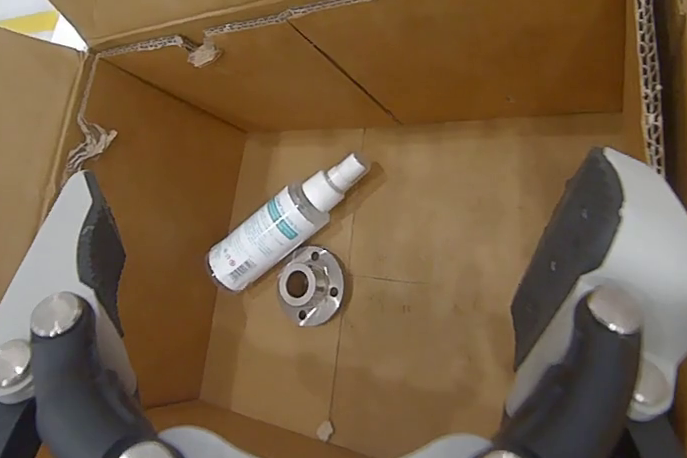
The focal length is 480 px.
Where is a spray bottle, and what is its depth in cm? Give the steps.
Location: (294, 216)
Endpoints: (216, 279), (361, 160)
Size in the image = sqrt((361 - 216)^2 + (279 - 160)^2) = 188 px
Actual size ≈ 13.6 cm
Depth = focal length * actual size / size in the image = 480 * 13.6 / 188 = 34.7 cm
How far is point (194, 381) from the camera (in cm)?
36.3
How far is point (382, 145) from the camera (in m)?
0.343
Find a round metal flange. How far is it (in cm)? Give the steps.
Location: (311, 278)
Endpoints: (311, 245), (311, 326)
Size in the image = 326 - 245 = 81 px
Actual size ≈ 5.5 cm
Depth = focal length * actual size / size in the image = 480 * 5.5 / 81 = 32.6 cm
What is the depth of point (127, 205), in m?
0.319
